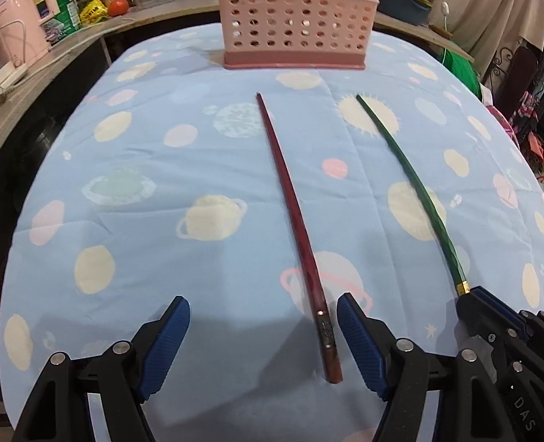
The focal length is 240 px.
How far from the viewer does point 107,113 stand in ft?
0.689

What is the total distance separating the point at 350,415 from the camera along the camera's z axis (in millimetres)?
93

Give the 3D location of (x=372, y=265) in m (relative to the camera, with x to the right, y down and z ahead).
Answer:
(0.060, 0.026, 0.136)

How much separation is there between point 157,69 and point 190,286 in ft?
0.979

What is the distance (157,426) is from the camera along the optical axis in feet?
0.279

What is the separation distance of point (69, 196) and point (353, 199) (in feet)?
0.744

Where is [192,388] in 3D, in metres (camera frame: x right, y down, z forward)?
(-0.041, 0.086, 0.099)

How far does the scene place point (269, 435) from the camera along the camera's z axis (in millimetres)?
88

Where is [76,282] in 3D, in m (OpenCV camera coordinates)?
(-0.131, 0.040, 0.121)

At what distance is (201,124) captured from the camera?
0.631 feet

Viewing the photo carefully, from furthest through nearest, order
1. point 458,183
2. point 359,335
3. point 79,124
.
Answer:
point 79,124 → point 458,183 → point 359,335

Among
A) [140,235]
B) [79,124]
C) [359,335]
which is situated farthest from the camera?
[79,124]

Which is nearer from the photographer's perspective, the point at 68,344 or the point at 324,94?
the point at 68,344

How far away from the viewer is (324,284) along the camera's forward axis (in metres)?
0.130

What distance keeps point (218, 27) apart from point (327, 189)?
1.414 feet

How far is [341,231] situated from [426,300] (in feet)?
0.238

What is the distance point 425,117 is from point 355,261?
202 millimetres

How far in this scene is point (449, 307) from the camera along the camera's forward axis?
0.121m

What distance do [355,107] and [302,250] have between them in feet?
0.534

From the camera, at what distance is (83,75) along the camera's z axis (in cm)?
36.6

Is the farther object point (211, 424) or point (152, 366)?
point (211, 424)

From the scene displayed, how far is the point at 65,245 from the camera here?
0.436 feet
